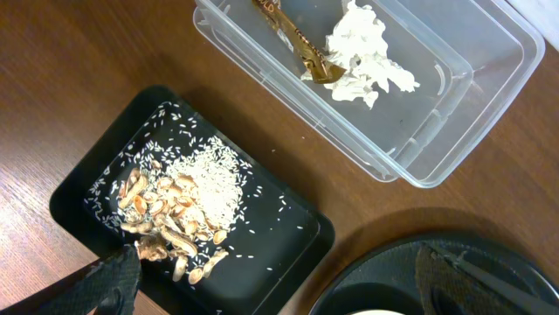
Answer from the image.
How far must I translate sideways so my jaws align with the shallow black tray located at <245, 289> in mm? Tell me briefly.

About 42 millimeters to the left.

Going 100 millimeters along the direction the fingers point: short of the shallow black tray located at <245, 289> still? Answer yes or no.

yes

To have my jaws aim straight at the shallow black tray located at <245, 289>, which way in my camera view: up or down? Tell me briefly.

Looks like down.

